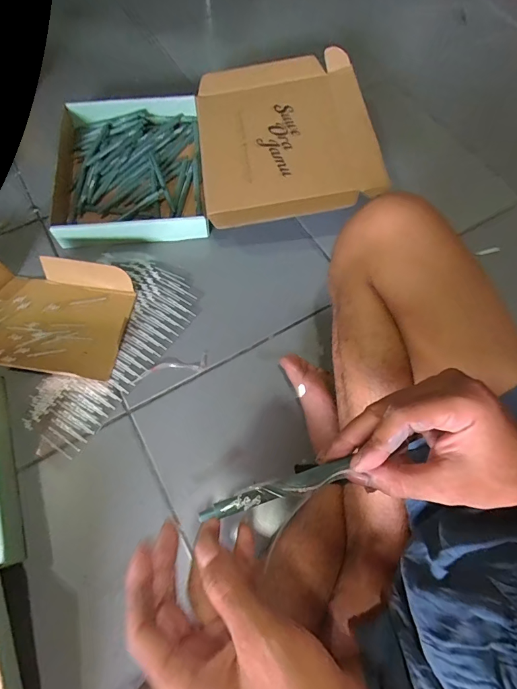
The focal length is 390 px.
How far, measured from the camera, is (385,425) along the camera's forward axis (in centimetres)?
23.3

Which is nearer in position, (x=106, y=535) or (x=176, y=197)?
(x=106, y=535)

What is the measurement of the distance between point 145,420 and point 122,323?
0.157 metres

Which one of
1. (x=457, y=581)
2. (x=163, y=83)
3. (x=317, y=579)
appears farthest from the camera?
(x=163, y=83)

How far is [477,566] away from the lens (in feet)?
1.105

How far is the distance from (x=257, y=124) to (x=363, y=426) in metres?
0.619

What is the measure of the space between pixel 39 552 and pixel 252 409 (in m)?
0.322

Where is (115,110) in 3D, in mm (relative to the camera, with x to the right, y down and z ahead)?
(-273, -446, 735)

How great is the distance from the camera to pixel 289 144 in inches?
26.17

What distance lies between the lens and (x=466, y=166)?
1007 millimetres

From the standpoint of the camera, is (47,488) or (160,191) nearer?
(47,488)

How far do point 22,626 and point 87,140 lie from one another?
74.8 centimetres

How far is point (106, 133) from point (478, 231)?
29.40 inches

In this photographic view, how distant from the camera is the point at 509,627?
30.8 centimetres

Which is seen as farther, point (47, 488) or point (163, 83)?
point (163, 83)

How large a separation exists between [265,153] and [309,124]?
89 mm

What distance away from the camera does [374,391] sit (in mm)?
389

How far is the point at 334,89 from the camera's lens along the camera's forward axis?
65.3 centimetres

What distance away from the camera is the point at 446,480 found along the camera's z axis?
231 mm

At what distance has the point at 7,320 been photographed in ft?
1.962

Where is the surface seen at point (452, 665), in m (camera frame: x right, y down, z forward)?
(0.155, 0.256, 0.307)

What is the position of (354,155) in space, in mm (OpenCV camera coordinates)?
(161, -317, 648)

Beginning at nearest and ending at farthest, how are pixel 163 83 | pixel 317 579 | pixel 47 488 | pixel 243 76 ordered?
pixel 317 579
pixel 47 488
pixel 243 76
pixel 163 83
